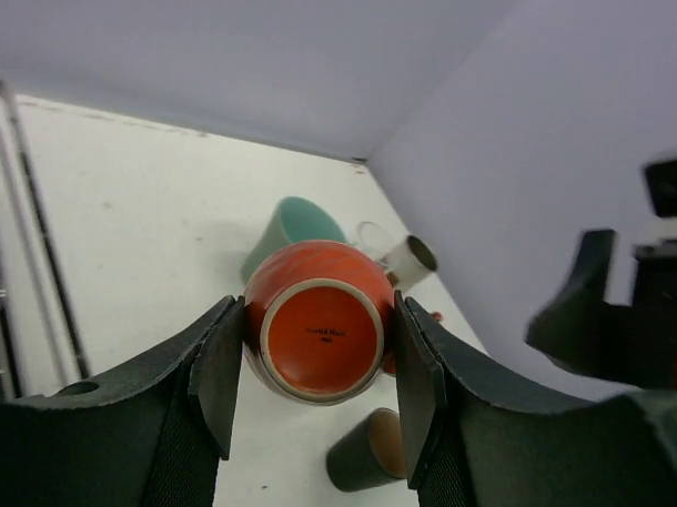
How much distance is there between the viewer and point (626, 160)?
0.745m

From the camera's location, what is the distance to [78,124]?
515 millimetres

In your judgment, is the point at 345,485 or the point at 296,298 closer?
the point at 296,298

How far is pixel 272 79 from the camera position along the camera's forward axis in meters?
0.702

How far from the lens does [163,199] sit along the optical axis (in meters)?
0.532

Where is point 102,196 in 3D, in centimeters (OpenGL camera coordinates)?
(-26.0, 6.2, -47.6)

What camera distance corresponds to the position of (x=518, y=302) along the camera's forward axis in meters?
0.861

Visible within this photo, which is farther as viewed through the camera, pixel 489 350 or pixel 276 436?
pixel 489 350

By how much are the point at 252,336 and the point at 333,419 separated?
40.0cm

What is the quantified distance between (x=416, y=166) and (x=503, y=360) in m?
0.463

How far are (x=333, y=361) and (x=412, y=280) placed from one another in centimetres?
61.5

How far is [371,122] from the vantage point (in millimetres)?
945

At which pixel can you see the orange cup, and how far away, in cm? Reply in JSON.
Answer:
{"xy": [317, 335], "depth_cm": 12.9}

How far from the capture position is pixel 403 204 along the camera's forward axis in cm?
102.2

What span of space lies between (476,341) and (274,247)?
546mm

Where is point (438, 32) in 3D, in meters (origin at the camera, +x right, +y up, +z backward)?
(0.188, 0.414, -0.803)

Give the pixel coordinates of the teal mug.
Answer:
(293, 224)

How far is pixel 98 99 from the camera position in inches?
22.59

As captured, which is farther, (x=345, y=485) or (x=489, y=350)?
(x=489, y=350)
